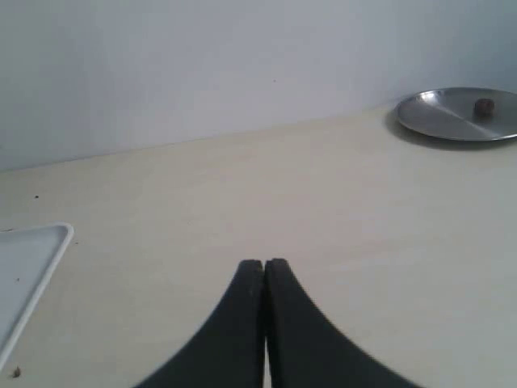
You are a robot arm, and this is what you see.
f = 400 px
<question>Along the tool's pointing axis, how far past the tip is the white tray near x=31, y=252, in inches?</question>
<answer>11.7 in</answer>
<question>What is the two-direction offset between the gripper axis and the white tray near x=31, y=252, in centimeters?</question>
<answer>25.3 cm left; 16.3 cm down</answer>
